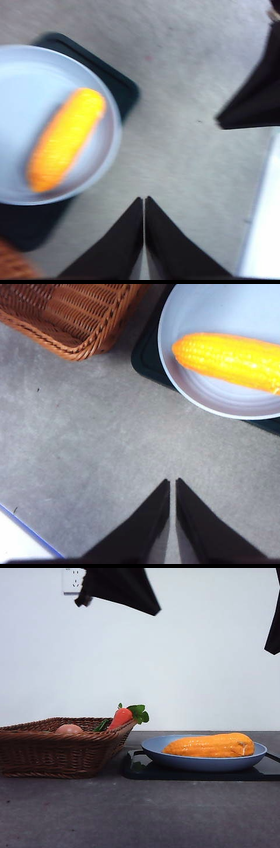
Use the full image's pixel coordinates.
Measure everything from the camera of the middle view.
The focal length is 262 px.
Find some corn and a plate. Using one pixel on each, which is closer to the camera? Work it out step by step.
Corn: pixel (243, 363), depth: about 24.1 cm
Plate: pixel (260, 307), depth: about 29.0 cm
Depths: 24.1 < 29.0
Closer to the camera: corn
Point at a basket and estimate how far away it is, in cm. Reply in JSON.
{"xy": [68, 316], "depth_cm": 35.7}
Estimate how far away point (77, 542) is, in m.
0.30
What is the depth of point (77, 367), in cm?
34.9
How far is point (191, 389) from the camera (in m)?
0.28
